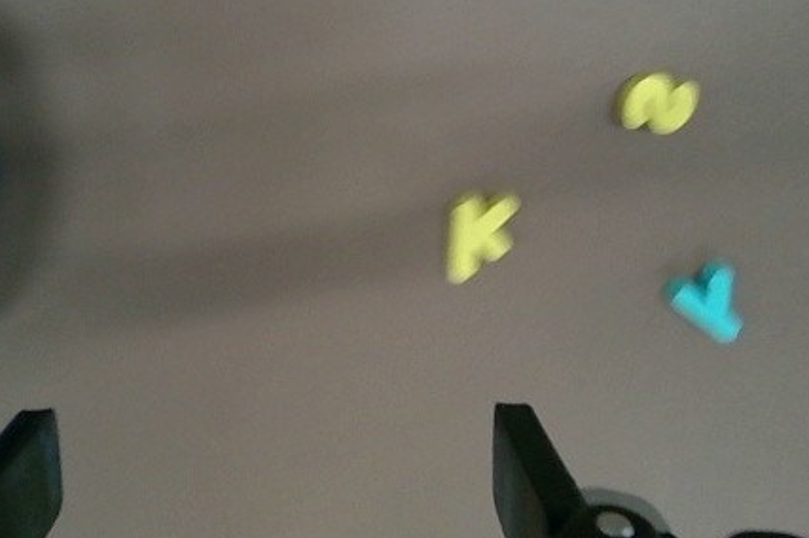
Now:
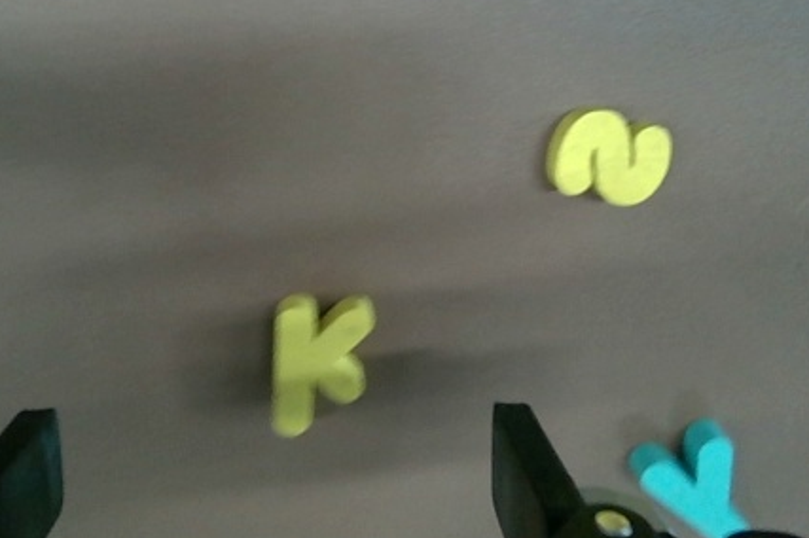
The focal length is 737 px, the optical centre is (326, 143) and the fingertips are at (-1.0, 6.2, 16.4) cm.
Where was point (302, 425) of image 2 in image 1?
[465, 276]
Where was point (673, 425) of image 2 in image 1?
[694, 264]
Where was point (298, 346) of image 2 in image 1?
[464, 228]
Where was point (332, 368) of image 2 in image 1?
[483, 241]
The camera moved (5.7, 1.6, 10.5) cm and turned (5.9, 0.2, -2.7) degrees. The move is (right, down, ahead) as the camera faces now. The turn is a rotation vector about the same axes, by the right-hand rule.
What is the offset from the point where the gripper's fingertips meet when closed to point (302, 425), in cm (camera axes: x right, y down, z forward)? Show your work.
Match in image 1: (465, 276)
Lens distortion: small
Corrected for the turn = (465, 276) rotated by (-5.9, -0.2, 2.7) degrees = (457, 363)
Shift in x = 457 − 302 = 155 px
Pixels from centre = 457 − 326 = 131 px
Depth = (focal length × move right − pixels from centre × move ahead) ÷ shift = (737 × 5.7 − 131 × 10.5) ÷ 155 = (4200.9 − 1375.5) ÷ 155 = 2825.4 ÷ 155 = 18.2 cm
Right of the camera = (x − centre x) × depth ÷ focal length = (302 − 326) × 18.2 ÷ 737 = -0.6 cm
Down from the camera = (y − centre y) × depth ÷ focal length = (425 − 143) × 18.2 ÷ 737 = 7.0 cm
Offset = (right, down, depth) − fingertips = (-0.6, 7.0, 18.2) − (-1.0, 6.2, 16.4) = (0.4, 0.8, 1.8) cm
Between the fingers? no
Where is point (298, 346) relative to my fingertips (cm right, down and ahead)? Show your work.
Match in image 1: (464, 228)
Lens distortion: small
Corrected for the turn = (464, 228) rotated by (-5.9, -0.2, 2.7) degrees = (458, 313)
Shift in x = 458 − 298 = 160 px
Pixels from centre = 458 − 326 = 132 px
Depth = (focal length × move right − pixels from centre × move ahead) ÷ shift = (737 × 5.7 − 132 × 10.5) ÷ 160 = (4200.9 − 1386) ÷ 160 = 2814.9 ÷ 160 = 17.6 cm
Right of the camera = (x − centre x) × depth ÷ focal length = (298 − 326) × 17.6 ÷ 737 = -0.7 cm
Down from the camera = (y − centre y) × depth ÷ focal length = (346 − 143) × 17.6 ÷ 737 = 4.8 cm
Offset = (right, down, depth) − fingertips = (-0.7, 4.8, 17.6) − (-1.0, 6.2, 16.4) = (0.3, -1.4, 1.2) cm
Between the fingers? maybe
